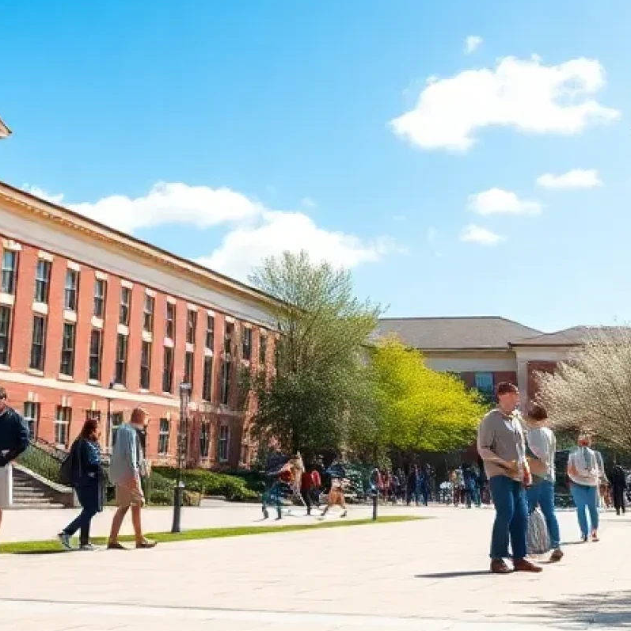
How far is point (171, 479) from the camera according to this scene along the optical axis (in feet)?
152

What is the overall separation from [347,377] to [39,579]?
4870 cm

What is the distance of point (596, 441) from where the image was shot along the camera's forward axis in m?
70.1

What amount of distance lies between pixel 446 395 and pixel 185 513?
43747mm

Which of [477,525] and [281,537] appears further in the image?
[477,525]

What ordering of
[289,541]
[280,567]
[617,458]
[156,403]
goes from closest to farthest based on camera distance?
[280,567]
[289,541]
[156,403]
[617,458]

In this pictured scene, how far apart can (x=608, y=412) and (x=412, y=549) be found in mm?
49030

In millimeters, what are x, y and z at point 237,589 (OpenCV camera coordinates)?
(-740, 2596, 10551)

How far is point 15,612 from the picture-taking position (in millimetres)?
8541

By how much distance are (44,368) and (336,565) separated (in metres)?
37.1

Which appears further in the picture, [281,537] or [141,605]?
[281,537]

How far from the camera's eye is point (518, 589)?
1061 cm

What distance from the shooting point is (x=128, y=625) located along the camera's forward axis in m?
7.86

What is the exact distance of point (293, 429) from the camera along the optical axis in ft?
196

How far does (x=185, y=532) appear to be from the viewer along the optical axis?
2082 centimetres

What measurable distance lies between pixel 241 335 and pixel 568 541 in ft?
157

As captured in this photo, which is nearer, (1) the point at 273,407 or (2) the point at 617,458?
(1) the point at 273,407

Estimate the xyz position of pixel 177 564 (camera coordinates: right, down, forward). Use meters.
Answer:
(-1.67, 3.01, 13.41)

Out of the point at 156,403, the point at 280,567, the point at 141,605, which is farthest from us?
the point at 156,403

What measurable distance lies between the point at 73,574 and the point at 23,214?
37.2 metres

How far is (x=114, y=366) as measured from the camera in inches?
2132

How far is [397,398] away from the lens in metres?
74.0

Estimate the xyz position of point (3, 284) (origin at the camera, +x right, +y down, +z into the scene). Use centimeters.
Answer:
(-1329, -133, 4611)
